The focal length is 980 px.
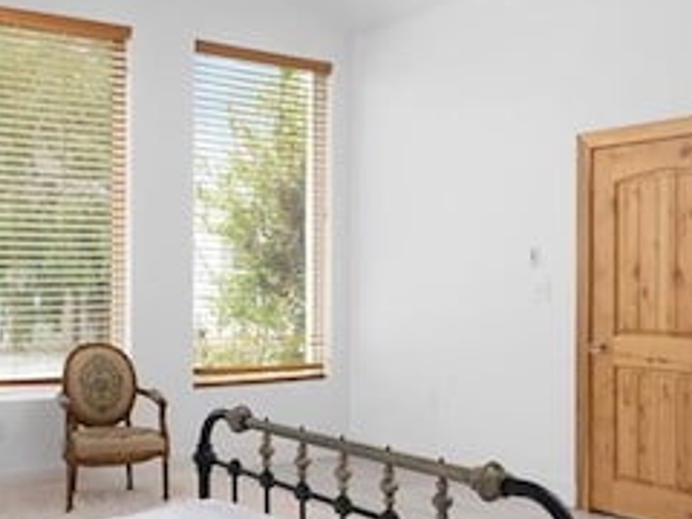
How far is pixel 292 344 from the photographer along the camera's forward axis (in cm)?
677

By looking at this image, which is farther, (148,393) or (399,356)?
(399,356)

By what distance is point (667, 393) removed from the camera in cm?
504

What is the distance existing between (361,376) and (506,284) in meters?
1.48

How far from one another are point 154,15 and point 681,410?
3.77 metres

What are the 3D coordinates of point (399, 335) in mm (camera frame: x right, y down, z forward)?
(343, 514, 6573)

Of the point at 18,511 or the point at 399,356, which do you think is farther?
the point at 399,356

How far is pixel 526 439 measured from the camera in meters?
5.74

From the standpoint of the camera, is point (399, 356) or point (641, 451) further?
point (399, 356)

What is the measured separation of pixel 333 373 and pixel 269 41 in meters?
2.32

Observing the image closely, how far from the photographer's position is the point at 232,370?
21.0 feet

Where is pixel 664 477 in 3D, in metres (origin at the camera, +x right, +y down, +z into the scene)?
(1.59, 1.10, 5.03)

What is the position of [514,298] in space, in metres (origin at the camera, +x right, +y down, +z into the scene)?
(0.97, 0.23, 5.81)

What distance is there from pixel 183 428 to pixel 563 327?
7.88ft

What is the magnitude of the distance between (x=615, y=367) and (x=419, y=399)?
59.2 inches

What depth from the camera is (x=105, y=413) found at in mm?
5339

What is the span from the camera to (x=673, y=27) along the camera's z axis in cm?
504

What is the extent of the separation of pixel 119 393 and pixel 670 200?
3098 millimetres

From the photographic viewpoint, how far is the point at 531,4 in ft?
18.8

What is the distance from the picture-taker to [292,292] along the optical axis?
22.2ft

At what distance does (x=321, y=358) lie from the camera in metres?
6.90
